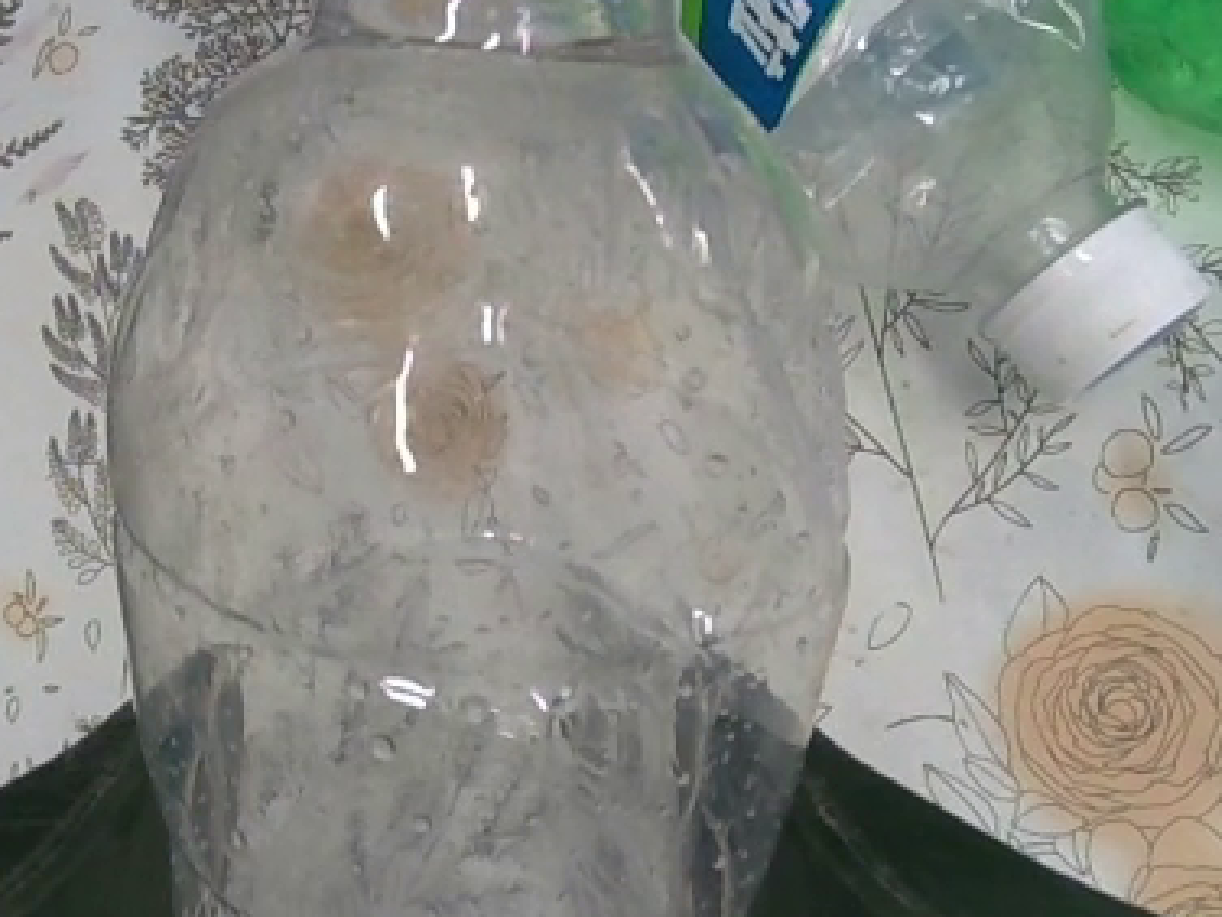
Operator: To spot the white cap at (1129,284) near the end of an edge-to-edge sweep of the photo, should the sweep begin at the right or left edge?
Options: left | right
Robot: left
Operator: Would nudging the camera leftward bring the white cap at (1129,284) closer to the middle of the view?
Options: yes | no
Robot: no
